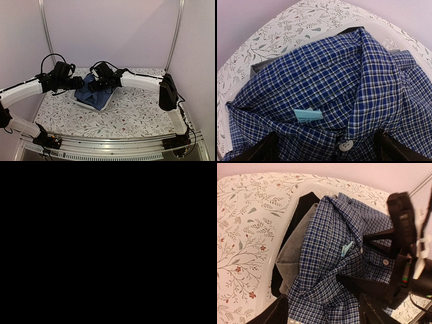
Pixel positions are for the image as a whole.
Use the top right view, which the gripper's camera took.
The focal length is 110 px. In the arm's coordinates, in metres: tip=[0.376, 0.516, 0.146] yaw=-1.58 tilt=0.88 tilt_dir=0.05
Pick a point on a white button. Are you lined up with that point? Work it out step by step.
White button: pixel (346, 146)
Spot straight below the gripper: (331, 133)
Offset right in the picture ≈ 0.016 m
Offset up in the picture ≈ -0.006 m
Picture right, in the arm's axes = (cos(yaw), sin(yaw)) = (cos(-1.58), sin(-1.58)) = (-0.009, -1.000)
Picture up, in the arm's axes = (-sin(yaw), cos(yaw)) = (1.000, -0.009)
Move = offset right × picture right + offset up × picture up = 0.016 × (-0.009, -1.000) + (-0.006) × (1.000, -0.009) = (-0.006, -0.016) m
Goal = tip + move = (0.376, 0.516) + (-0.006, -0.016) = (0.370, 0.500) m
Distance to move = √((-0.006)² + (-0.016)²) = 0.017 m
Lined up (within 0.02 m)? 0.017 < 0.02, so yes
